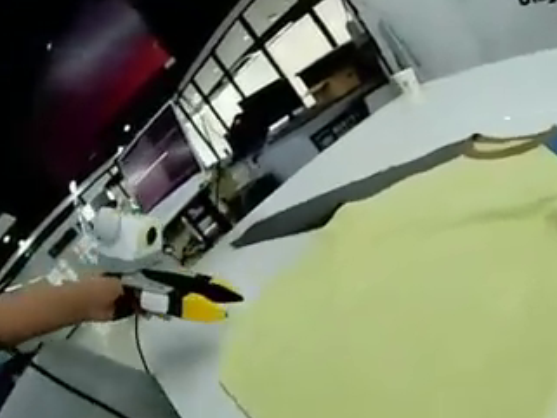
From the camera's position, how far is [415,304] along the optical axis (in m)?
0.262

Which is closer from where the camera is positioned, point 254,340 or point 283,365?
point 283,365

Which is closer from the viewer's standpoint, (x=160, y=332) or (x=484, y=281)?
(x=484, y=281)

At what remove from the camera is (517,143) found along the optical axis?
384 millimetres

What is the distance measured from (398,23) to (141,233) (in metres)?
2.721

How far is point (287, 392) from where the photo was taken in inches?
10.40

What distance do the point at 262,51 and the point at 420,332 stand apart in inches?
192.29

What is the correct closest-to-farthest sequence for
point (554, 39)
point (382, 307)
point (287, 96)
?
1. point (382, 307)
2. point (554, 39)
3. point (287, 96)

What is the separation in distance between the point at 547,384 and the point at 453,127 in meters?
0.546

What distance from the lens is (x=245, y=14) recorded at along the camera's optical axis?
14.340 ft

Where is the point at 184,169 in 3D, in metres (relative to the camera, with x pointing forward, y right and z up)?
(0.987, -0.257, 0.117)

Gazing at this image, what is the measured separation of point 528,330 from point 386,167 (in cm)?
45.6

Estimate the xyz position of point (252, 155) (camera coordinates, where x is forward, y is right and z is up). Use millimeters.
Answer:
(2986, -217, 445)

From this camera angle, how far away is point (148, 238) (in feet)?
1.514

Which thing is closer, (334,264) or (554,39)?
(334,264)

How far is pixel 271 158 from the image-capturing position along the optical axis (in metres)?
2.845

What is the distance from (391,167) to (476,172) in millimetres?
210

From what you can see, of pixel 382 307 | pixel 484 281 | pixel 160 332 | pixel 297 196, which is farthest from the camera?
pixel 297 196

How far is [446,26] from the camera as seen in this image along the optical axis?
2.303 meters

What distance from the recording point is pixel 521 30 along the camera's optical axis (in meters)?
2.017

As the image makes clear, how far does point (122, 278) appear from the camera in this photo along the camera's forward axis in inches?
16.84

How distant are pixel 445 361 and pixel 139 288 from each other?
1.151 ft

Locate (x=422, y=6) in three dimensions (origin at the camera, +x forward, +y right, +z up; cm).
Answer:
(230.8, 96.7, 160.2)
